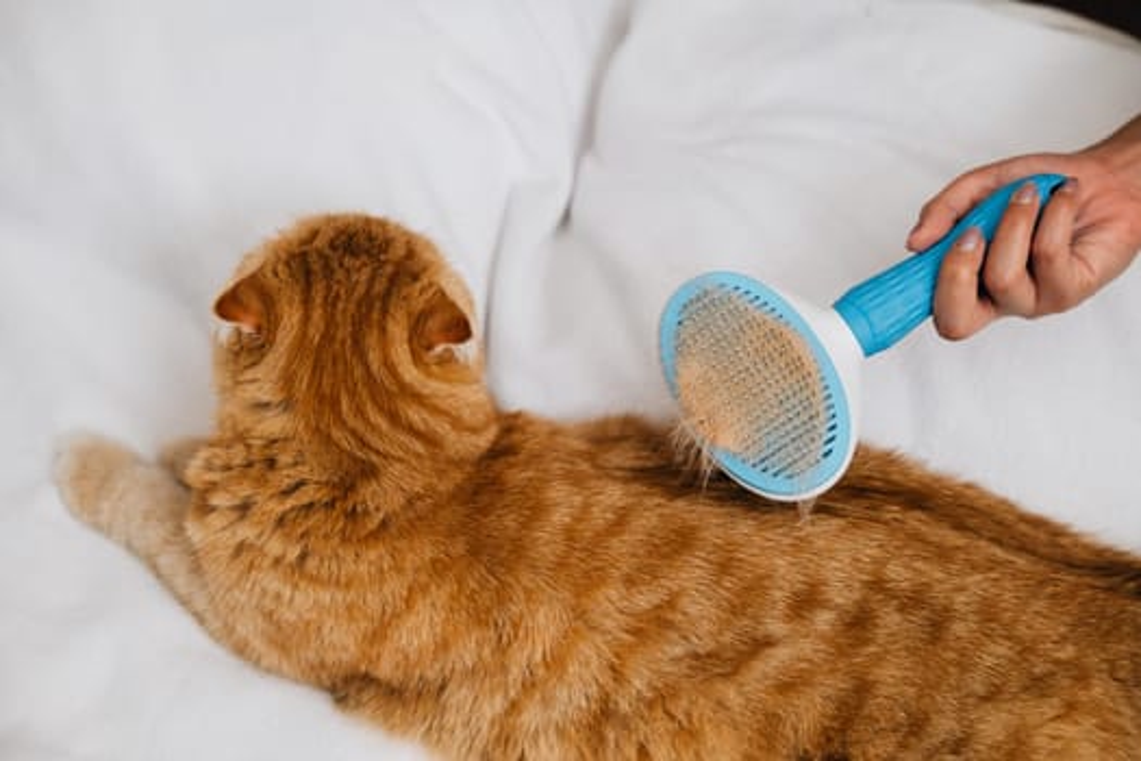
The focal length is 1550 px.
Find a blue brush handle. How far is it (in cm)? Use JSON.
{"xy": [920, 275], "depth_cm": 63.1}
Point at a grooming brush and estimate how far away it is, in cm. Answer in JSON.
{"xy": [794, 362], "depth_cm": 61.2}
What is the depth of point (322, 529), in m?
0.67
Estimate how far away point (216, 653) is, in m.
0.69
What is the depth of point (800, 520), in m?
0.67
